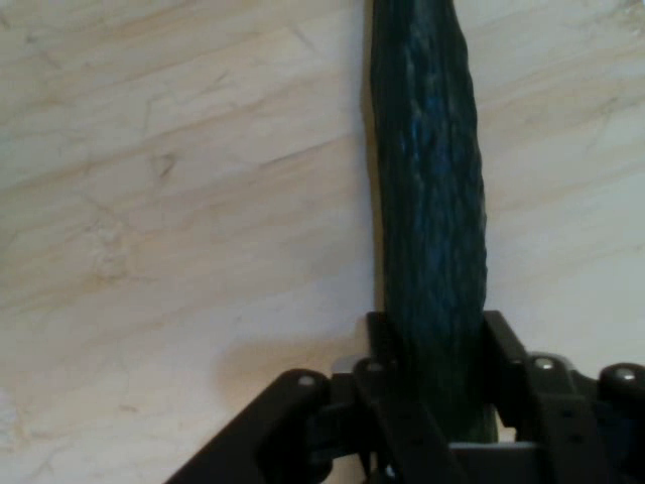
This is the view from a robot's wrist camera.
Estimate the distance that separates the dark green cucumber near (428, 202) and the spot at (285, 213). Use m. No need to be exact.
About 0.07 meters

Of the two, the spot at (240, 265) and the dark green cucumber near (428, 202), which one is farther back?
The spot at (240, 265)

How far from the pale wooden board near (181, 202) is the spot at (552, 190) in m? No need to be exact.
About 0.13 meters

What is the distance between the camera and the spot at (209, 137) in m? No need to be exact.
About 0.23 meters

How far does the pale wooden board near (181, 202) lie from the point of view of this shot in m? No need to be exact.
About 0.22 meters

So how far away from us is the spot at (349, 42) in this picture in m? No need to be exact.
About 0.22 meters

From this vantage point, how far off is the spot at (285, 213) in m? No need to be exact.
About 0.22 meters

